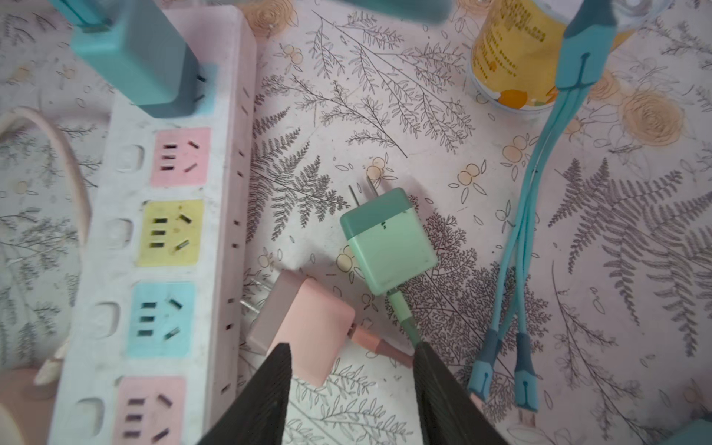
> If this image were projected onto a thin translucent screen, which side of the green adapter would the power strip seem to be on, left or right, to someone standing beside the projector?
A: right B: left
B
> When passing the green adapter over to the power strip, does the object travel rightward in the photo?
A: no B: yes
A
